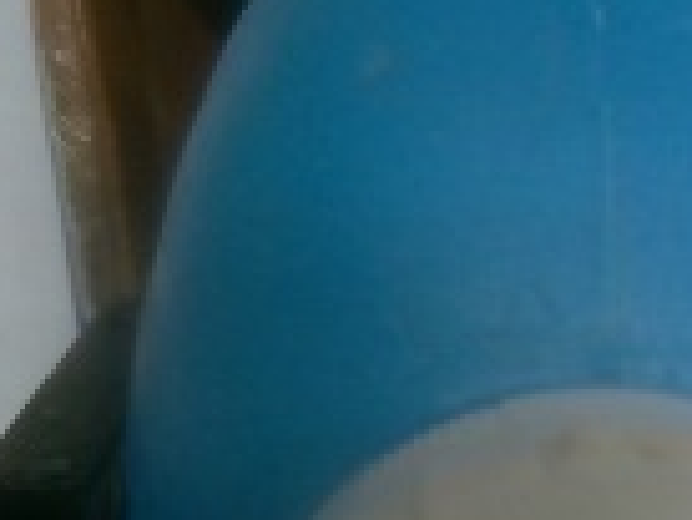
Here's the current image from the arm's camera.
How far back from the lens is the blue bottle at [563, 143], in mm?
About 81 millimetres from the camera.
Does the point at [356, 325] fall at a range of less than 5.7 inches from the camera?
yes
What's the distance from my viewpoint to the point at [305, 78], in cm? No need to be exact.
9 centimetres.
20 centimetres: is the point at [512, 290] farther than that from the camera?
no
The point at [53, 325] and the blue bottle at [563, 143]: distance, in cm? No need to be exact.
~23 centimetres
